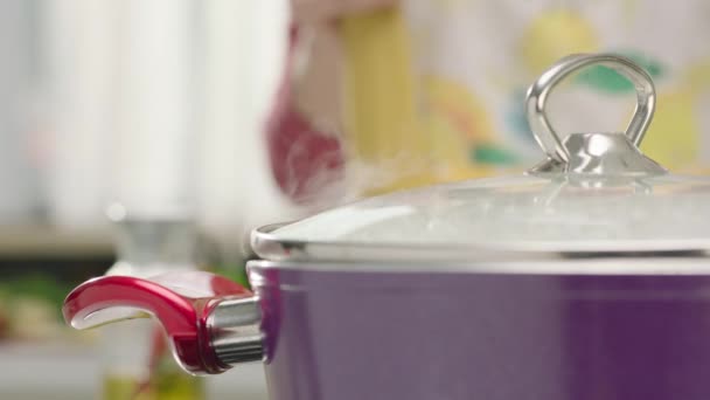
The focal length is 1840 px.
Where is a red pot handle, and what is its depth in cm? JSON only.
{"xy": [160, 304], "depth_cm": 79.0}
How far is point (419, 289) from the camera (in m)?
0.732
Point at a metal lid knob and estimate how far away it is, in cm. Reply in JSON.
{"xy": [593, 143], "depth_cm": 78.5}
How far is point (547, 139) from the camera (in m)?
0.792
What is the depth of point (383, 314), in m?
0.738
